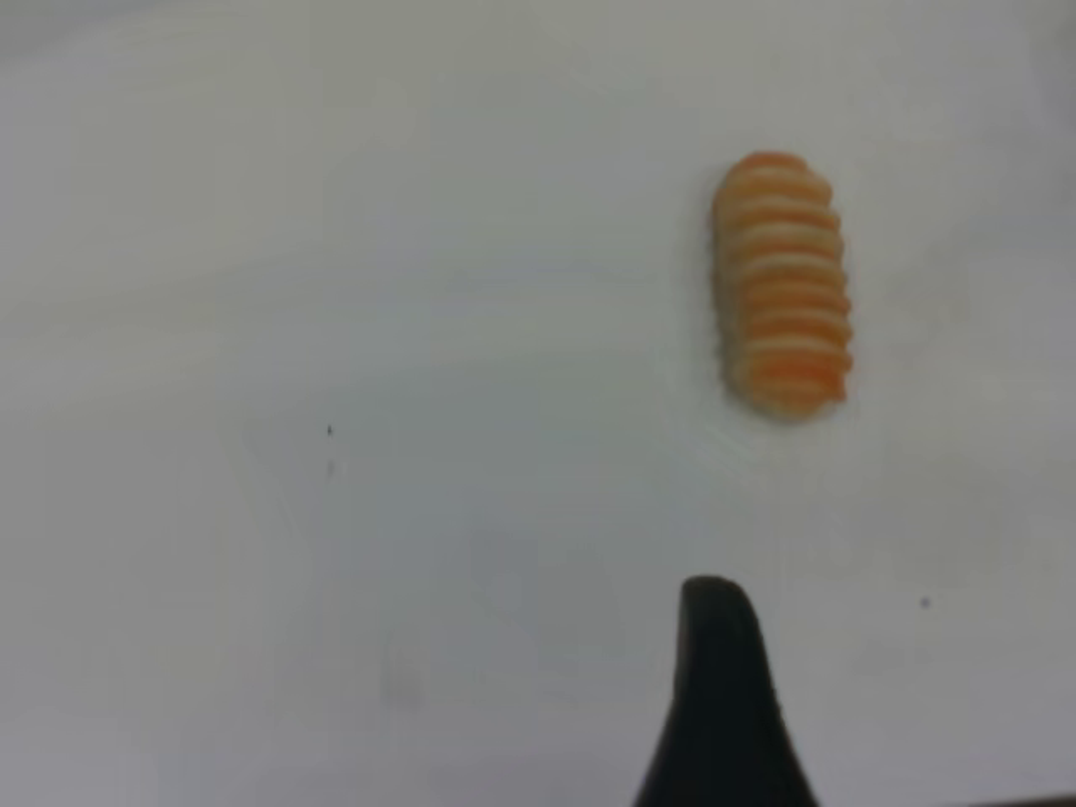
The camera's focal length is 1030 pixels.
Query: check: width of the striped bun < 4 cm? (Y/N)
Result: N
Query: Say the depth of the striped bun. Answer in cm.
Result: 50.7 cm
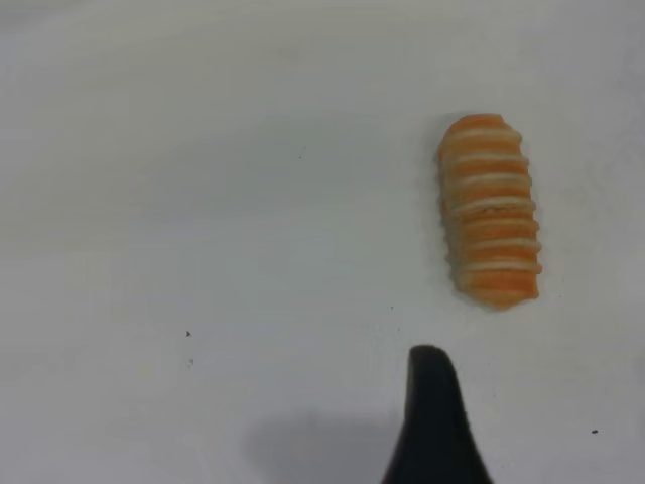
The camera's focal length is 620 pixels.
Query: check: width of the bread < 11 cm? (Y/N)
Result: Y
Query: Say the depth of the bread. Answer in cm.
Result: 44.0 cm
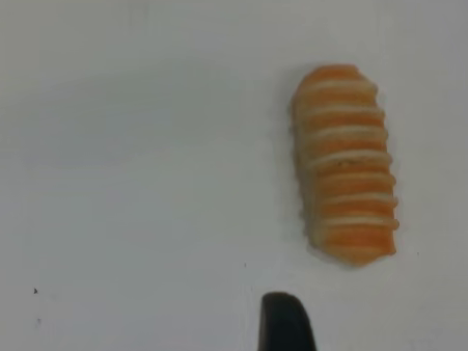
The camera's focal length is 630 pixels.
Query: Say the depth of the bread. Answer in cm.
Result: 44.1 cm
